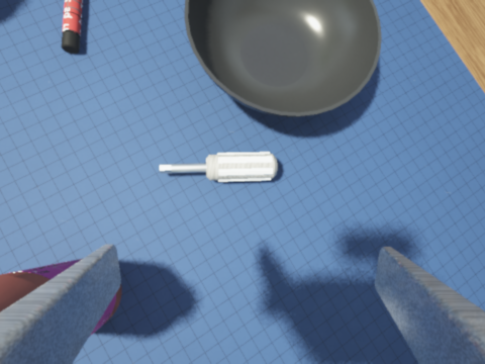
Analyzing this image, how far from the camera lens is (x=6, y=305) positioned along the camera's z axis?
0.423ft

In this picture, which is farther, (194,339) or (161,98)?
(161,98)

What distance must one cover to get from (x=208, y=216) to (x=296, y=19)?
221 millimetres

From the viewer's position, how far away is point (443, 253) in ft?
0.918

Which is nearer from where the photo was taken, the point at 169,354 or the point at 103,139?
the point at 169,354

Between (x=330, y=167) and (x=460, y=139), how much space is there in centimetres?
15.3

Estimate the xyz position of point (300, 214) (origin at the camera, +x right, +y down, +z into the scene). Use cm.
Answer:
(5.5, 3.0, 27.1)

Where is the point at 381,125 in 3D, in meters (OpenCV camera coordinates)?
(0.145, -0.058, 0.297)

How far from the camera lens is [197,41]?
24.8 cm

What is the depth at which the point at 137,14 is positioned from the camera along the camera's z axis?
0.287 meters

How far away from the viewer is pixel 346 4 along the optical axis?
10.87 inches

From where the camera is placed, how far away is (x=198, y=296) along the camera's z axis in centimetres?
24.8

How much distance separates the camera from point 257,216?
0.266 m

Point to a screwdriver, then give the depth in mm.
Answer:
(229,167), 247 mm

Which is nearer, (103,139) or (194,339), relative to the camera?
(194,339)

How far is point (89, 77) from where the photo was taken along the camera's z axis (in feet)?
0.889

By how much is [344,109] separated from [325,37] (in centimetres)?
7.7

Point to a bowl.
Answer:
(286, 51)

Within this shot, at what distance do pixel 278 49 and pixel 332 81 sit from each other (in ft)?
0.212
